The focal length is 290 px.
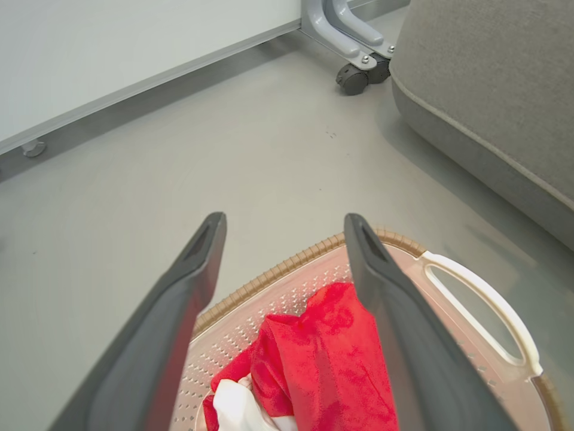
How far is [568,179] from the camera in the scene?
0.318m

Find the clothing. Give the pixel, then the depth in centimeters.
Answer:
[325,365], 26.3 centimeters

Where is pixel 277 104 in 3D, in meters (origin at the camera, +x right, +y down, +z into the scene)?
(-0.018, -0.218, 0.569)

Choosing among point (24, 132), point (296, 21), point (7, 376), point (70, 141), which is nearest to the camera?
point (7, 376)

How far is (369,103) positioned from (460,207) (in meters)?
0.261

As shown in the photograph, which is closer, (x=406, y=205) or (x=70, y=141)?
(x=406, y=205)

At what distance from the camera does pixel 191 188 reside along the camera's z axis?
0.467 meters

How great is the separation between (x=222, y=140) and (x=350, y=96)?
274 mm

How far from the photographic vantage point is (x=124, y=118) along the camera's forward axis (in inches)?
21.59

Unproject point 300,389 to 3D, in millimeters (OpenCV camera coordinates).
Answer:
(12, 149, 253)

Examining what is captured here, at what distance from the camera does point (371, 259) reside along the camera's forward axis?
0.088 meters

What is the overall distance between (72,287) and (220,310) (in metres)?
0.292

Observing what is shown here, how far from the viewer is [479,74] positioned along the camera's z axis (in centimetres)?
33.1

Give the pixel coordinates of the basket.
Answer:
[468, 299]

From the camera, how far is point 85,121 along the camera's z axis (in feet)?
1.788

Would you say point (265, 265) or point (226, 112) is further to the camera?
point (226, 112)

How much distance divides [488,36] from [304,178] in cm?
28.8

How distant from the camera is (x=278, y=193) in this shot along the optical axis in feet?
1.530

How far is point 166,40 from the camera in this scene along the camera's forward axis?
1.528 ft
